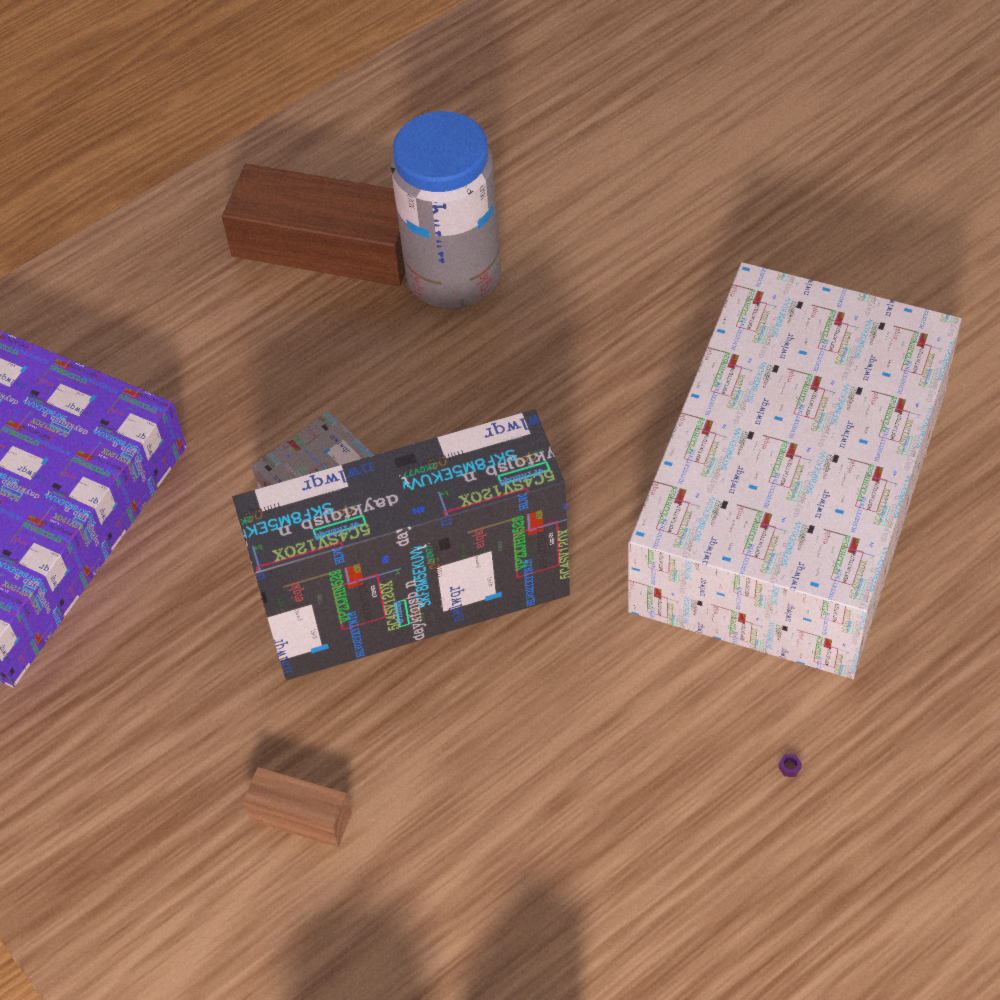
Of the box located at [408, 543] and the spot at pixel [429, 92], the more remote from the camera is the spot at pixel [429, 92].
The picture puts the spot at pixel [491, 95] at a depth of 5.5 ft.
A straight line from the jar located at [446, 209] to the block located at [315, 224] would be 0.4 ft long.
The camera is separated from the spot at pixel [451, 671] by 4.5 ft.
